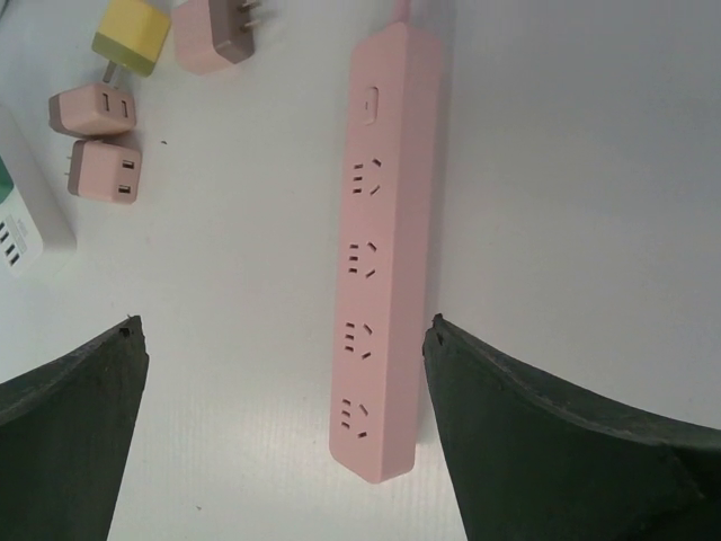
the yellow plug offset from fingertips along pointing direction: 251 millimeters
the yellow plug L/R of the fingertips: Left
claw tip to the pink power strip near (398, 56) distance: 152 millimeters
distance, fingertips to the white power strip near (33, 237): 298 millimeters
